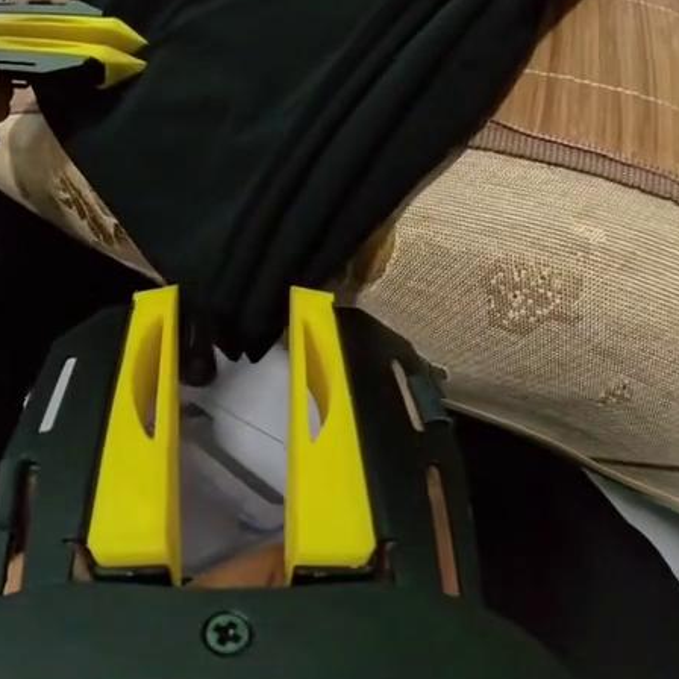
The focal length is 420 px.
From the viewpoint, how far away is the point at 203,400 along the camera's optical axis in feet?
2.559

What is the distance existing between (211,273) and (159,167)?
2.94 inches

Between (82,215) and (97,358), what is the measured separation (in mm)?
276

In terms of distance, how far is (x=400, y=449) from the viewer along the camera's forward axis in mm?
82

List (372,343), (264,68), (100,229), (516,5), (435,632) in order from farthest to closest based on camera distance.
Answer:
(100,229), (264,68), (516,5), (372,343), (435,632)

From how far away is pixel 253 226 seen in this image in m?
0.180

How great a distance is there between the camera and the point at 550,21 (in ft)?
0.506

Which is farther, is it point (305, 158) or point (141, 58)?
point (141, 58)

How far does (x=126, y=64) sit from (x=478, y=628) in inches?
11.61

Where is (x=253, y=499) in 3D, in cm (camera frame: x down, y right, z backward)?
(24.8, -12.4, -61.8)

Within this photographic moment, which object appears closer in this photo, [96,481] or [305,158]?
[96,481]

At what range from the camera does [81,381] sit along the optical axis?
0.077 metres

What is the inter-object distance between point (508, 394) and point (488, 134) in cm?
11.8

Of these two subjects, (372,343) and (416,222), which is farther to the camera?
(416,222)

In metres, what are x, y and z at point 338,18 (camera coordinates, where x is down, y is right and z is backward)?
(-0.151, 0.008, -0.168)

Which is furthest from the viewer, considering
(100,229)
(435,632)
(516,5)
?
(100,229)

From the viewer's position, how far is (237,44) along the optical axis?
0.186 meters

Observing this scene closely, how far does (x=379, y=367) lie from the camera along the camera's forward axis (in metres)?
0.097

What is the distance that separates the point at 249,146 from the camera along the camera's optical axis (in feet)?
0.607

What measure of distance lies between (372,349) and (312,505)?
0.042 metres

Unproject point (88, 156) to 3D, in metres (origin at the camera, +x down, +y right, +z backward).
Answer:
(-0.123, -0.163, -0.229)

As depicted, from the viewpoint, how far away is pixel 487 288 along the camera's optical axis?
6.63 inches

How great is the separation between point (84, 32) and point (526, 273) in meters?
0.274
